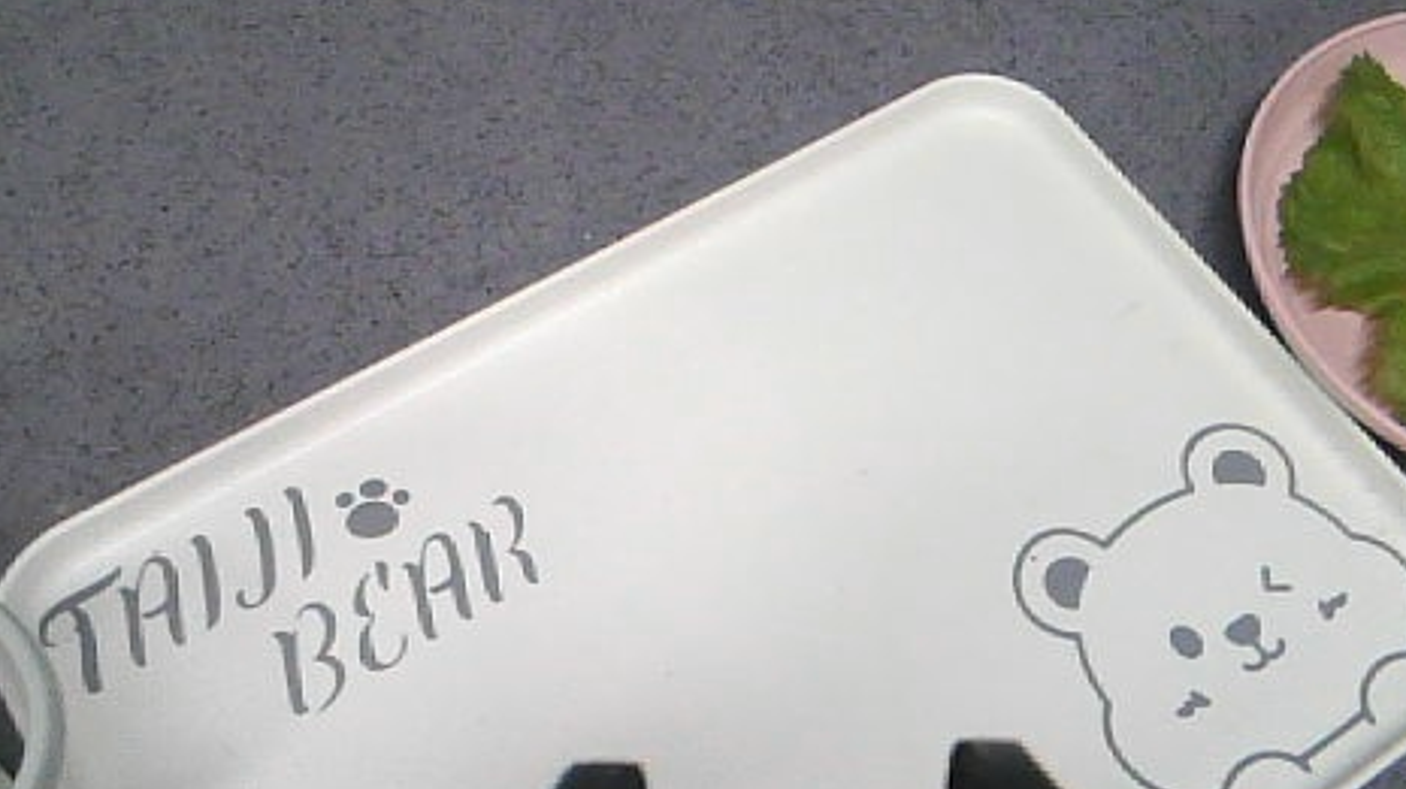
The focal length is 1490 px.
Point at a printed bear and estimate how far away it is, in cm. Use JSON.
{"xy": [1232, 621], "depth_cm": 44.0}
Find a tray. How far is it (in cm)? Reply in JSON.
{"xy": [902, 454], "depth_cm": 45.5}
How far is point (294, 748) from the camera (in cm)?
40.4
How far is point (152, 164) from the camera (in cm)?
49.1
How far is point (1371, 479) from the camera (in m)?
0.461
